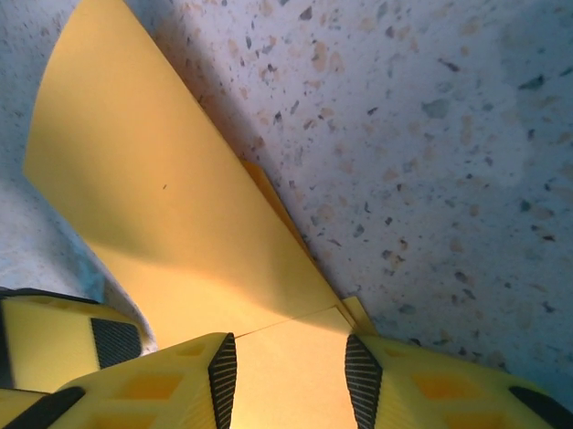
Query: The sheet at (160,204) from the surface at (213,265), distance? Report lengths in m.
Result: 0.027
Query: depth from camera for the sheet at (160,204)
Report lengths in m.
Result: 0.118
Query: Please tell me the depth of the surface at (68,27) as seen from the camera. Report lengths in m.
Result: 0.110
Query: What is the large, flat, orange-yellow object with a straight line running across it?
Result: It looks like a folded piece of paper or an envelope.
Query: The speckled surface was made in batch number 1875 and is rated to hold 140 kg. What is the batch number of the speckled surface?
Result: Batch number 1875
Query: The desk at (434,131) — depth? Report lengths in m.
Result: 0.065
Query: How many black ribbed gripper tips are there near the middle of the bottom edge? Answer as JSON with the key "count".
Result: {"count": 2}
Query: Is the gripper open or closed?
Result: The gripper is open.
